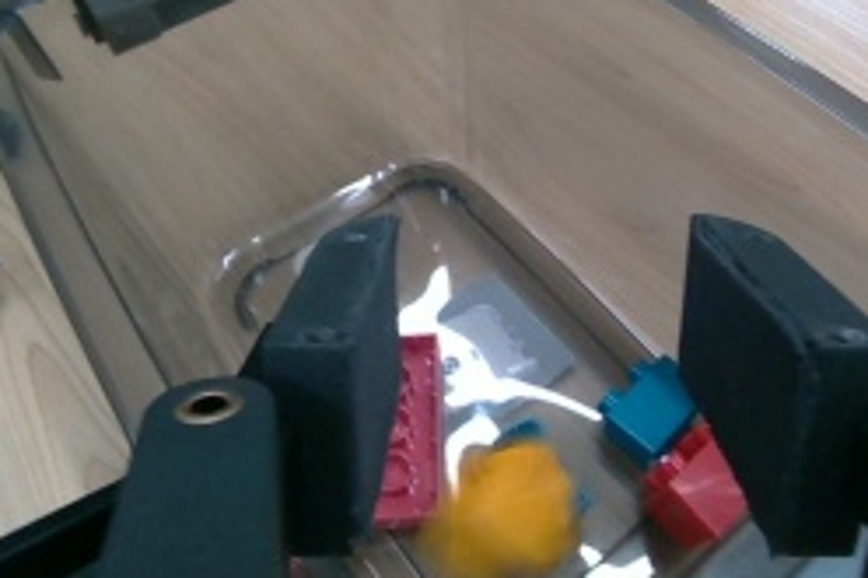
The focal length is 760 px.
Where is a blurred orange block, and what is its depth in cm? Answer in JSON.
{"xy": [505, 506], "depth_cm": 22.8}
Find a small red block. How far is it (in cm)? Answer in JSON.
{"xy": [694, 485], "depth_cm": 21.3}
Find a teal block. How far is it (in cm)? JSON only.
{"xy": [645, 404], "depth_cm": 24.6}
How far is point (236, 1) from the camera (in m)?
0.255
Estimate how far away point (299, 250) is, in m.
0.313
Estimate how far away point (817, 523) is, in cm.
7.4
